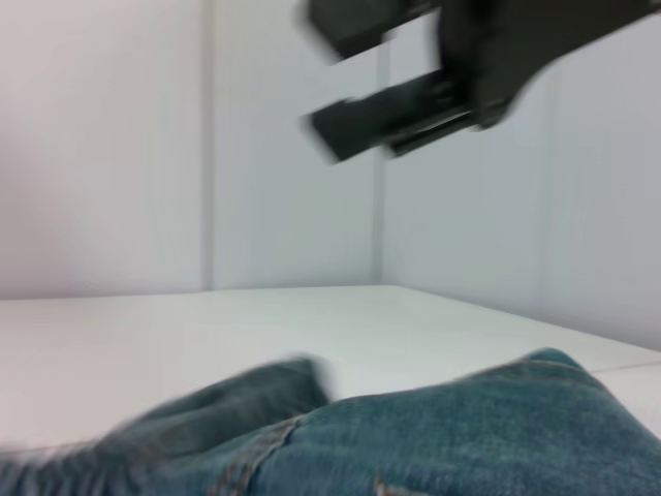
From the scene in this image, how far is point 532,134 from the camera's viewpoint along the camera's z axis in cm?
98.9

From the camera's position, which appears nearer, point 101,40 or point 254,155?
point 101,40

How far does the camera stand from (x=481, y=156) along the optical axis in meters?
1.07

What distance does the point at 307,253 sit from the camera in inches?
46.05

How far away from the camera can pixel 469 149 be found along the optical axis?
1.09 m

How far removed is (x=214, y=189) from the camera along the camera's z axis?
106.3cm

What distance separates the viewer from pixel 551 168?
0.96 m

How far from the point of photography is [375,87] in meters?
1.22

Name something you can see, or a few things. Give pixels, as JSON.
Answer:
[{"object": "shorts", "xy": [434, 445]}]

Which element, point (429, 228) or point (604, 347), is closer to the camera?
point (604, 347)

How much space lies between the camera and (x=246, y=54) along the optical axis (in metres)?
1.07

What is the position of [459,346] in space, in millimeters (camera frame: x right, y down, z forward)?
(148, 104, 695)

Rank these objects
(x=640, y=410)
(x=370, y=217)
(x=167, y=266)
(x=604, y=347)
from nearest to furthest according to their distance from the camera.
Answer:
(x=640, y=410), (x=604, y=347), (x=167, y=266), (x=370, y=217)

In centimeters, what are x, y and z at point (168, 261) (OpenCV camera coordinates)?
(-25.4, 1.6, 103.0)

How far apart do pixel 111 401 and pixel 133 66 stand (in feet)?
2.14

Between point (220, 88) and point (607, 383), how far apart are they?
0.76m

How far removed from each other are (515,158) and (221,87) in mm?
497

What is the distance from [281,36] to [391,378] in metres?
0.75
